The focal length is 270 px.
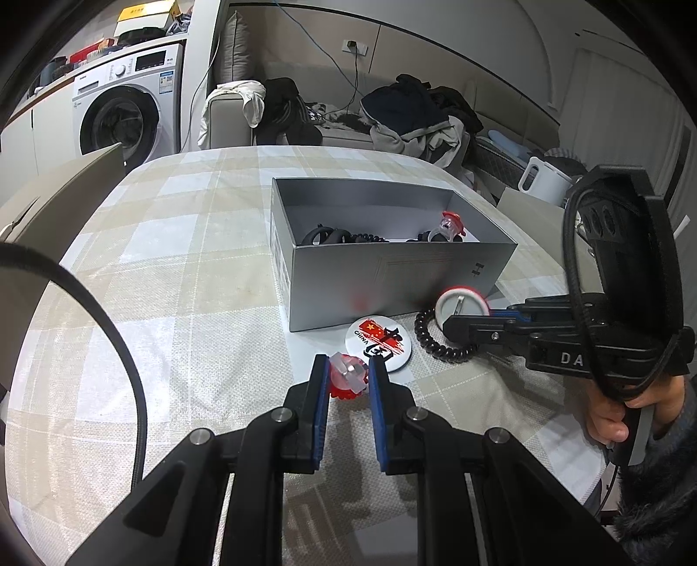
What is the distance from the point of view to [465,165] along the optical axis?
1.768 metres

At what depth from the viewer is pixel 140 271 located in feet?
0.581

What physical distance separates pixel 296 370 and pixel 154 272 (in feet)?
0.486

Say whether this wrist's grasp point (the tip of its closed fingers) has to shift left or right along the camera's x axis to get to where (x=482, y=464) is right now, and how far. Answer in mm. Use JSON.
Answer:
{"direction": "right", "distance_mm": 40}

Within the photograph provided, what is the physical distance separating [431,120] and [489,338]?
54.32 inches

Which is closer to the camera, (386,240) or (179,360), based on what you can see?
(179,360)

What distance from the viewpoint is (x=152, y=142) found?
0.811m

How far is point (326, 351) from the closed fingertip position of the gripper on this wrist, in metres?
0.035

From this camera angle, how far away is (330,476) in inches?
4.30

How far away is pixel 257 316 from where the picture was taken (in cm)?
17.2

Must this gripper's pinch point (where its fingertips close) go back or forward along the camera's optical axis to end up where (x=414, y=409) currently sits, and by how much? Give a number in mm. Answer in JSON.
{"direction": "back", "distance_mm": 51}

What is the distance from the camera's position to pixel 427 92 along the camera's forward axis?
109.9 centimetres

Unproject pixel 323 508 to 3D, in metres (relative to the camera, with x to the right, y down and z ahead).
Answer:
(-0.011, 0.098, 0.096)

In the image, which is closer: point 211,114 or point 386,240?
point 386,240

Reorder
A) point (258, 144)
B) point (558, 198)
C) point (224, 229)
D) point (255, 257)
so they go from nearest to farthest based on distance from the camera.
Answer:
point (255, 257) → point (224, 229) → point (558, 198) → point (258, 144)

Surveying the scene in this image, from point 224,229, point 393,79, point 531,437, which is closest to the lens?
point 531,437

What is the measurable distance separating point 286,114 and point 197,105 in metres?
0.445

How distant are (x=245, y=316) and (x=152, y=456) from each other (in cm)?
10.9

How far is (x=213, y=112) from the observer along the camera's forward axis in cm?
76.4

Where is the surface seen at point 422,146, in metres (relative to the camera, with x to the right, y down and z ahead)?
(0.373, -0.759, 1.155)

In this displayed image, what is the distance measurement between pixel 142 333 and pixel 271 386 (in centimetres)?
9.9

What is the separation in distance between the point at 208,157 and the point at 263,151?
0.111 m

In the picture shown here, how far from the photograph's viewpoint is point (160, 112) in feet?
2.506

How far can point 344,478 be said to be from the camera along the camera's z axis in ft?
0.358

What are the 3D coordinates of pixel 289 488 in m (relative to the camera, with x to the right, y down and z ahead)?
(-0.028, 0.090, 0.101)

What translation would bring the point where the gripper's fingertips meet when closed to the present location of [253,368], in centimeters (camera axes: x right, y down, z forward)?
(-5.5, 0.6, 1.4)
